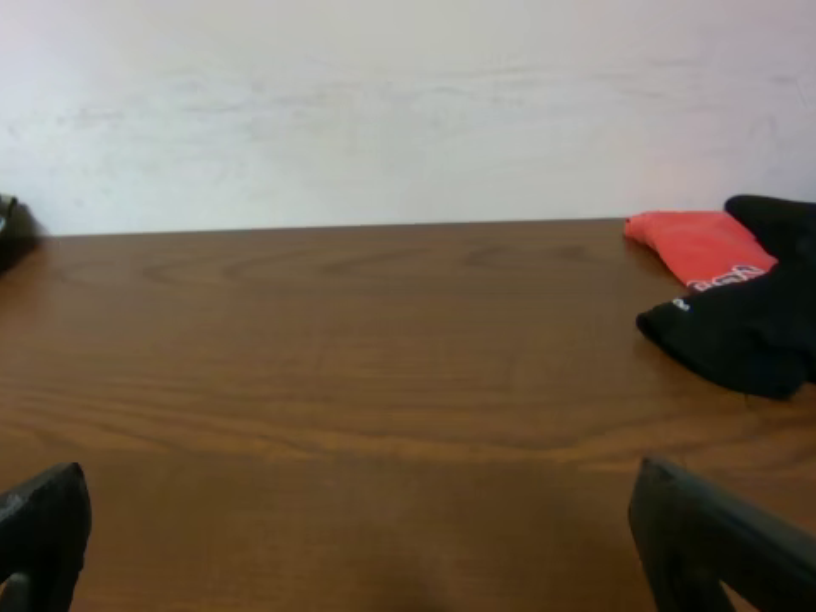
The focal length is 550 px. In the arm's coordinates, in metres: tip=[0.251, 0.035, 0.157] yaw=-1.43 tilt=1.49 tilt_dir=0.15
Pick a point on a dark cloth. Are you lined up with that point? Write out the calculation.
Dark cloth: pixel (789, 328)
Spot straight below the gripper: below the image
Error right in the image ~ 0.261 m
Error up in the image ~ 0.236 m
Image right, in the arm's axes = (cos(yaw), sin(yaw)) = (cos(-1.43), sin(-1.43)) = (0.140, -0.990)
Image up, in the arm's axes = (-sin(yaw), cos(yaw)) = (0.990, 0.140)
Move = error right * image right + error up * image up = 0.261 * (0.140, -0.990) + 0.236 * (0.990, 0.140) = (0.270, -0.225) m
New position = tip + move = (0.251, 0.035) + (0.270, -0.225) = (0.521, -0.190) m
Length of the move = sqrt(0.270**2 + (-0.225)**2) = 0.351 m
Lined up (within 0.02 m)? 0.351 >= 0.02, so no
